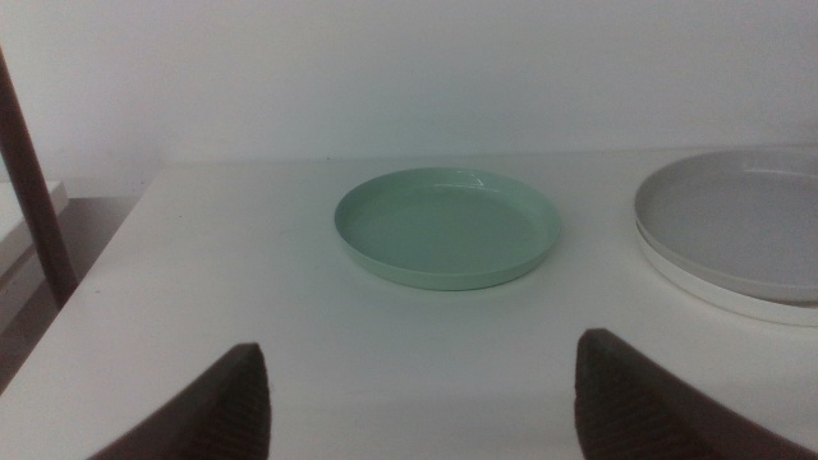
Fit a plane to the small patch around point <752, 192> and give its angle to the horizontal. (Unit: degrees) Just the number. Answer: 0
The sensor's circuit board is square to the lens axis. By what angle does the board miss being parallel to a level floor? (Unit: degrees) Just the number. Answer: 61
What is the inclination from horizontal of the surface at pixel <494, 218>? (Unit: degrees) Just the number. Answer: 1
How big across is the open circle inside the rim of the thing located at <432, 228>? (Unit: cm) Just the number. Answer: 18.1
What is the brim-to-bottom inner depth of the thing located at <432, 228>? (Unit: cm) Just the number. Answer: 1.5
